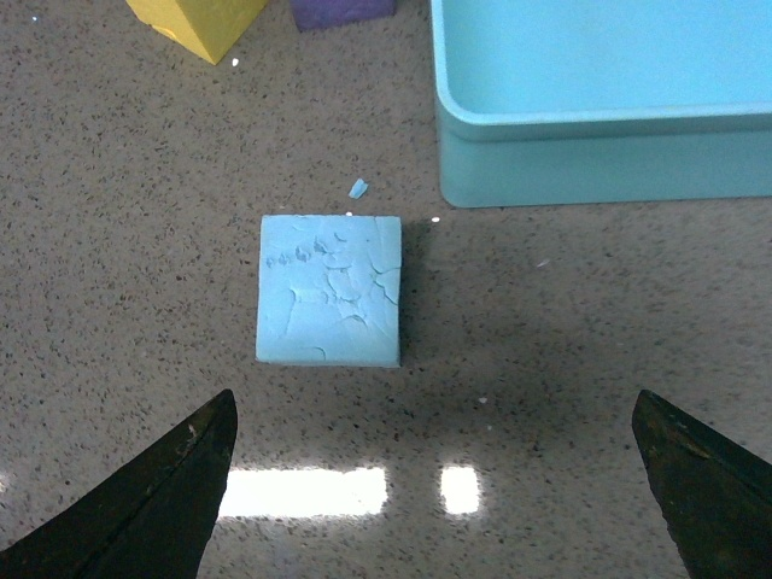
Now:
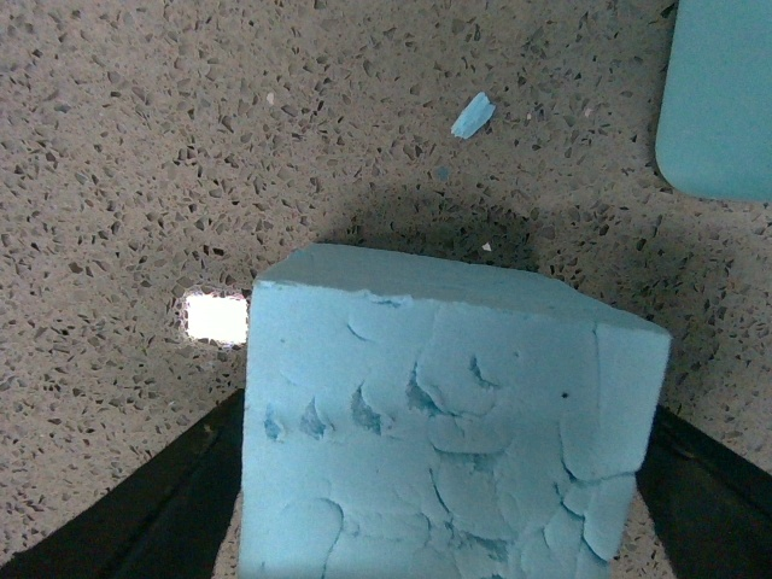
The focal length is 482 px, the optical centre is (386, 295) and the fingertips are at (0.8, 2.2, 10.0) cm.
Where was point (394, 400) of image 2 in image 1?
[310, 249]
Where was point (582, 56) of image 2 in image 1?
[403, 160]
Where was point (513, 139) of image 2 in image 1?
[378, 196]
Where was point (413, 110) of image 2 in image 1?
[332, 190]
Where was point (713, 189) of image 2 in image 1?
[463, 203]
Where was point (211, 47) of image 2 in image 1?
[244, 177]
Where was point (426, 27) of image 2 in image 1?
[334, 158]
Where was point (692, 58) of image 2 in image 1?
[446, 152]
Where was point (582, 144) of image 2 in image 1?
[410, 194]
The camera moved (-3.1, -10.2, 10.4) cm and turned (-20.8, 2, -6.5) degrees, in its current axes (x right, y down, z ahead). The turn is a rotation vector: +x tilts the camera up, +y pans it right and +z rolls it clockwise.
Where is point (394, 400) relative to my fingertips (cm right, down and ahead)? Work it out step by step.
Same point in image 1: (310, 249)
Lens distortion: small
Without the rotation = (310, 249) rotated by (20.8, -2, 6.5) degrees = (300, 46)
Disparity in y = 46 − 400 = -354 px
Pixels from centre = 46 − 295 = -249 px
Depth = (focal length × move down − pixels from centre × move ahead) ÷ disparity = (482 × (-10.2) − (-249) × 10.4) ÷ (-354) = (-4916.4 − (-2589.6)) ÷ (-354) = -2326.8 ÷ (-354) = 6.6 cm
Right of the camera = (x − centre x) × depth ÷ focal length = (394 − 386) × 6.6 ÷ 482 = 0.1 cm
Down from the camera = (y − centre y) × depth ÷ focal length = (400 − 295) × 6.6 ÷ 482 = 1.4 cm
From the fingertips = (right, down, depth) − fingertips = (0.1, 1.4, 6.6) − (0.8, 2.2, 10.0) = (-0.7, -0.8, -3.4) cm
Between the fingers? no
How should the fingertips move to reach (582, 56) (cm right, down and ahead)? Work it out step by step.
Same point in image 1: (403, 160)
Lens distortion: small
Without the rotation = (403, 160) rotated by (20.8, -2, 6.5) degrees = (417, -58)
Disparity in x = 417 − 582 = -165 px
Pixels from centre = 417 − 386 = 31 px
Depth = (focal length × move right − pixels from centre × move ahead) ÷ disparity = (482 × (-3.1) − 31 × 10.4) ÷ (-165) = (-1494.2 − 322.4) ÷ (-165) = -1816.6 ÷ (-165) = 11.0 cm
Right of the camera = (x − centre x) × depth ÷ focal length = (582 − 386) × 11.0 ÷ 482 = 4.5 cm
Down from the camera = (y − centre y) × depth ÷ focal length = (56 − 295) × 11.0 ÷ 482 = -5.5 cm
From the fingertips = (right, down, depth) − fingertips = (4.5, -5.5, 11.0) − (0.8, 2.2, 10.0) = (3.7, -7.7, 1.0) cm
Between the fingers? no
